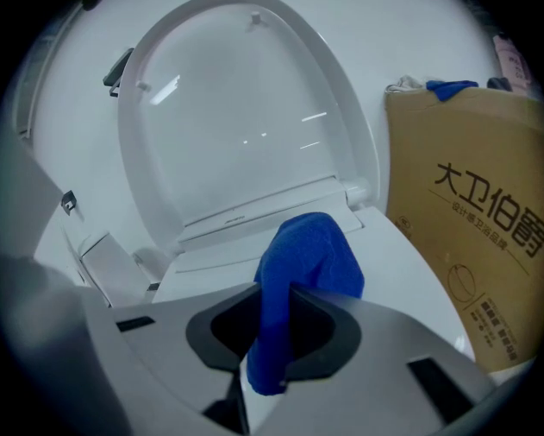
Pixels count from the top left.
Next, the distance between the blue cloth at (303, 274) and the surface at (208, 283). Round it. The vector from the blue cloth at (303, 274) to the surface at (208, 283) has a length of 5 inches.
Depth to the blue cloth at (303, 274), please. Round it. By my estimate, the blue cloth at (303, 274) is 4 inches from the camera.
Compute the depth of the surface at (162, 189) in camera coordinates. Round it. From where the picture was taken, the surface at (162, 189) is about 9 inches away.
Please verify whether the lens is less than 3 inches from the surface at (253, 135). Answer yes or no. No.
